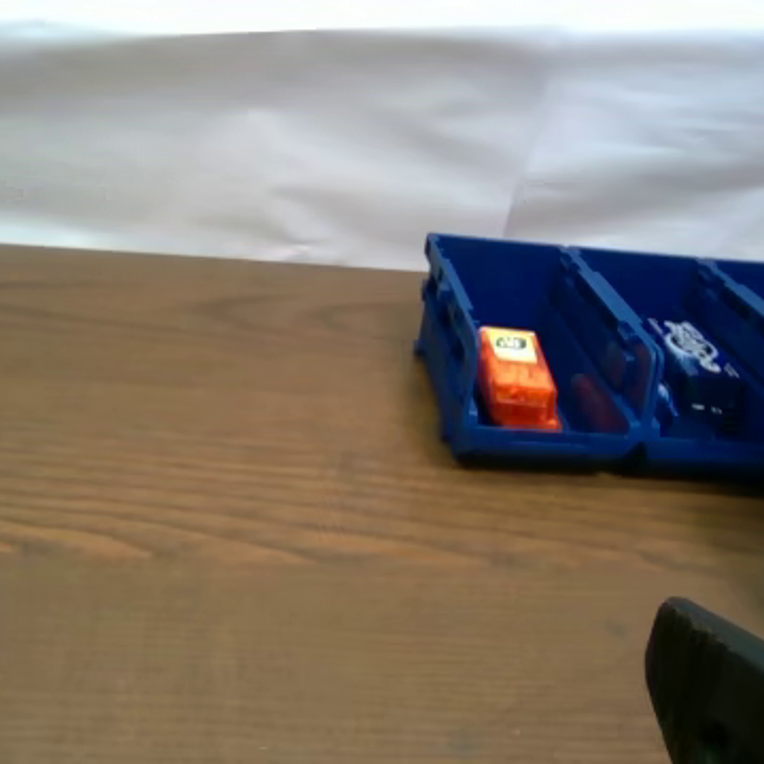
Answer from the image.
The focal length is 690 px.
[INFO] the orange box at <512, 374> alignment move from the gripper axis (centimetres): 10.3 to the right; 9.8 down
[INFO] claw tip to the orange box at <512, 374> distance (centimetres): 32.7
